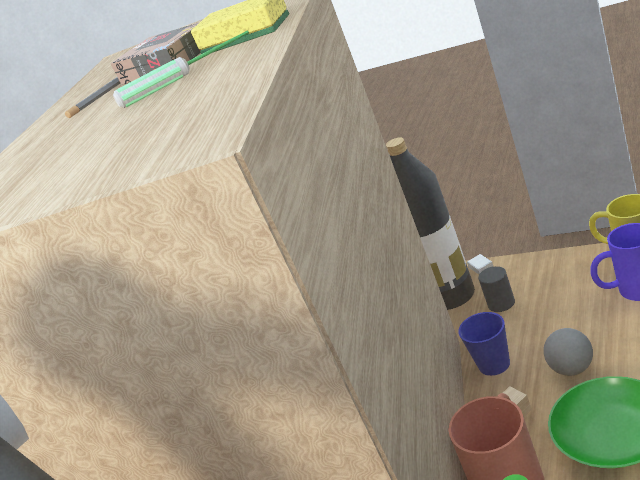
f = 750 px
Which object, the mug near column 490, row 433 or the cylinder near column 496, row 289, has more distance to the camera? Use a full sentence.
Checking the mug near column 490, row 433 against the cylinder near column 496, row 289, the farther from the camera turns out to be the cylinder.
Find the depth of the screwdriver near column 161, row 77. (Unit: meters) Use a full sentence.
The camera sees the screwdriver near column 161, row 77 at a depth of 0.719 metres.
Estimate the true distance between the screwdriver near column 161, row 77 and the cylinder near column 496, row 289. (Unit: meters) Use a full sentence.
The screwdriver near column 161, row 77 and the cylinder near column 496, row 289 are 0.702 metres apart.
